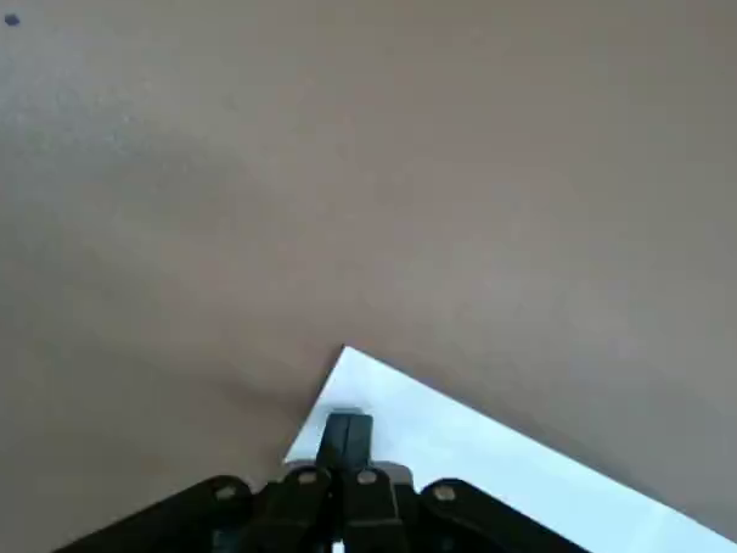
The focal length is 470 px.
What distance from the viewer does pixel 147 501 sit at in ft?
0.49

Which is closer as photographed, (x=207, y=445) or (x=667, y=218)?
(x=207, y=445)

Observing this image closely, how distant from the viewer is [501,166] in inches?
6.44

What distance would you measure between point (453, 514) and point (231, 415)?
0.08m

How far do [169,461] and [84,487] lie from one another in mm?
26

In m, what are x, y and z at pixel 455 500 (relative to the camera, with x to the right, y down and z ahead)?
(0.018, 0.047, 0.098)

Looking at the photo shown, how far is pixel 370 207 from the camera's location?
0.515 ft

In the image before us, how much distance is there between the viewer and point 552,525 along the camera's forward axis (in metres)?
0.17

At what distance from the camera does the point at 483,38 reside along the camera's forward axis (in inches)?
6.32

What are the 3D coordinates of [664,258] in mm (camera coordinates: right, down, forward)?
(112, -7, 175)

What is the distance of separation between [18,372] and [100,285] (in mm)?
35

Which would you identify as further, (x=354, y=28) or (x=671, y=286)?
(x=671, y=286)

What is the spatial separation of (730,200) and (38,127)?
9.48 inches

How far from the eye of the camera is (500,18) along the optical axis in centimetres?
16.1

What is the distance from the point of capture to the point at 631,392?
17.5 cm

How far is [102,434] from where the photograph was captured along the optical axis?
14.6 centimetres

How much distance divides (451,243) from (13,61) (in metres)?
0.14

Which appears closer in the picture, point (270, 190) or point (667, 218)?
point (270, 190)

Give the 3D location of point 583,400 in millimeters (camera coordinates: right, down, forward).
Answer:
(80, 46, 172)

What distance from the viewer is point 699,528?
17.9 centimetres

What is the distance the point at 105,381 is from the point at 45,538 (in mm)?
52
